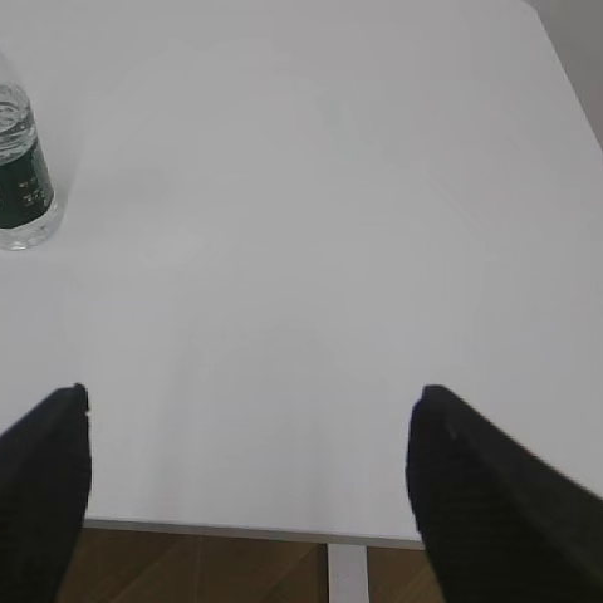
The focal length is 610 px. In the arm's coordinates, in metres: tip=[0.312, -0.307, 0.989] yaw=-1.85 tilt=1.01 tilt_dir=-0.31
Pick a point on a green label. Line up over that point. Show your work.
Green label: pixel (6, 195)
Going straight down, the gripper lands at: (213, 579)
Gap right in the image ~ -0.135 m
Gap up in the image ~ 0.218 m
Image right, in the arm's axes = (cos(yaw), sin(yaw)) = (cos(-1.85), sin(-1.85)) = (-0.276, -0.961)
Image up, in the arm's axes = (-sin(yaw), cos(yaw)) = (0.961, -0.276)
Move = gap right * image right + gap up * image up = -0.135 * (-0.276, -0.961) + 0.218 * (0.961, -0.276) = (0.247, 0.070) m
Goal = tip + move = (0.312, -0.307) + (0.247, 0.070) = (0.559, -0.237) m
Length of the move = sqrt(0.247**2 + 0.070**2) = 0.257 m
Lined up already (within 0.02 m)? 0.257 >= 0.02, so no
